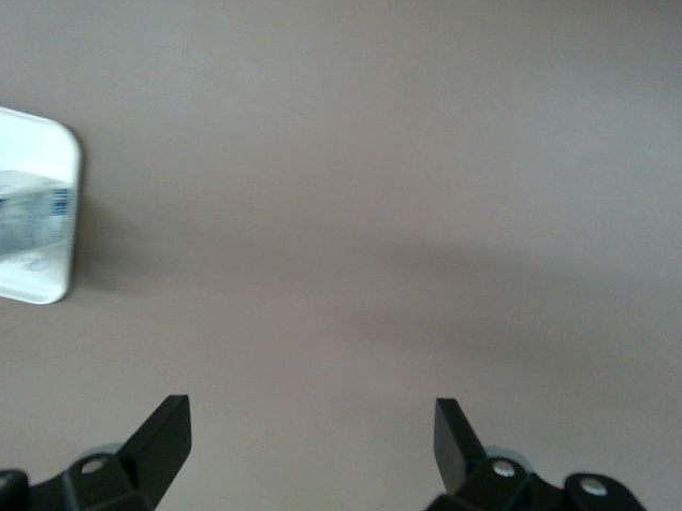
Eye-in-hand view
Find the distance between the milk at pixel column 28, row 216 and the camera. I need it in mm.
444
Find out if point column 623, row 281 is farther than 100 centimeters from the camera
No.
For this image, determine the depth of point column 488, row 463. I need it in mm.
107
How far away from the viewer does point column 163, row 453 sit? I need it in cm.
12.8
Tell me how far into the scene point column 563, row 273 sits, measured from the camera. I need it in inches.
19.7
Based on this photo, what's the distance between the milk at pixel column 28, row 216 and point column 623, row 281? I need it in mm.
689
